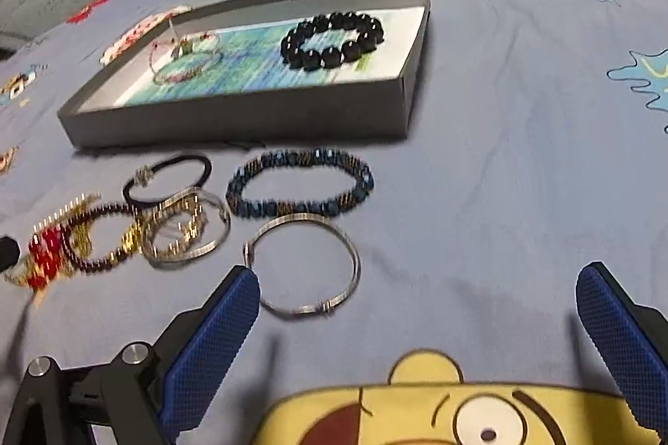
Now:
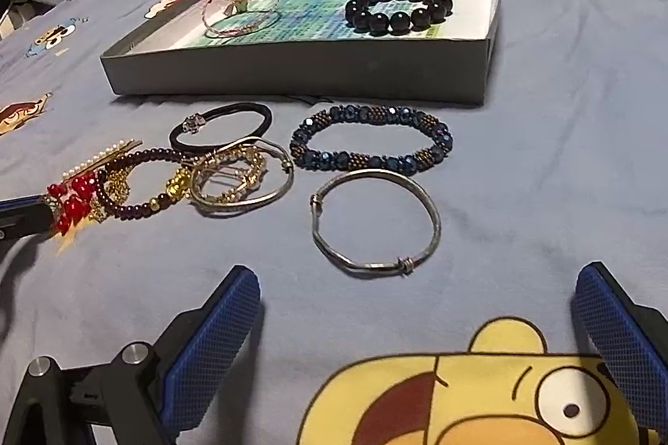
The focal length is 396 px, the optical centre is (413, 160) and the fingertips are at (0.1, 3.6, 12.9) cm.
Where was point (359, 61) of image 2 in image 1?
[287, 106]
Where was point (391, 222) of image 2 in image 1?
[315, 266]
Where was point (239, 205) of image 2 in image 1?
[183, 256]
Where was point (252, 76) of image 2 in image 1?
[194, 125]
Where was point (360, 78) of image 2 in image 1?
[290, 121]
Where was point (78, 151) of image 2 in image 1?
[45, 206]
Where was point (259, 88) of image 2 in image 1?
[201, 135]
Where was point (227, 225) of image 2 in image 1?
[175, 276]
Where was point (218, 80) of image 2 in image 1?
[164, 130]
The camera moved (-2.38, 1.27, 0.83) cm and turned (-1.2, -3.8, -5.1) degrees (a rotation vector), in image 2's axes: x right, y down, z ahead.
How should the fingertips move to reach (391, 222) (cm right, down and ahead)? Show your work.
In image 1: (315, 266)
Lens distortion: too large to triangulate
Depth by eye ≈ 14.4 cm
Right of the camera = (x - centre x) · depth / focal length = (391 - 413) · 14.4 / 396 = -0.8 cm
Down from the camera = (y - centre y) · depth / focal length = (222 - 160) · 14.4 / 396 = 2.3 cm
From the fingertips = (right, down, depth) - fingertips = (-0.8, 2.3, 14.4) - (0.1, 3.6, 12.9) = (-0.9, -1.3, 1.5) cm
Between the fingers? no
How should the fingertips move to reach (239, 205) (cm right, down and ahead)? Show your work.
In image 1: (183, 256)
Lens distortion: too large to triangulate
Depth by eye ≈ 14.8 cm
Right of the camera ≈ -7.0 cm
Down from the camera ≈ 1.8 cm
From the fingertips = (right, down, depth) - fingertips = (-7.0, 1.8, 14.8) - (0.1, 3.6, 12.9) = (-7.1, -1.8, 1.9) cm
Between the fingers? no
